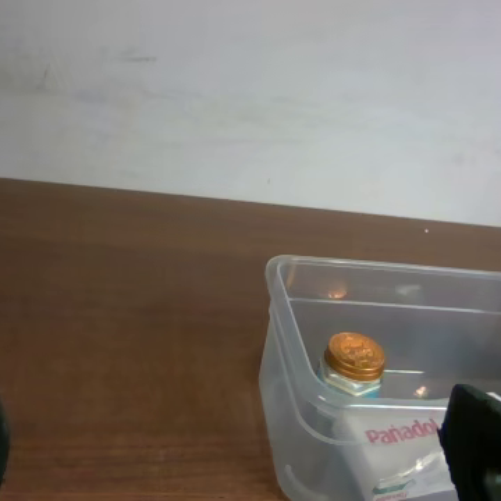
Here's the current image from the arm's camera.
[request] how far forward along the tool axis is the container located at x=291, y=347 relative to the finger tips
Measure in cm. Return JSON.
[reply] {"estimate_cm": 11.9}
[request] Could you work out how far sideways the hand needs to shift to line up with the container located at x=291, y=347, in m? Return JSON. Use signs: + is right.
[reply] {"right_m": 0.033}
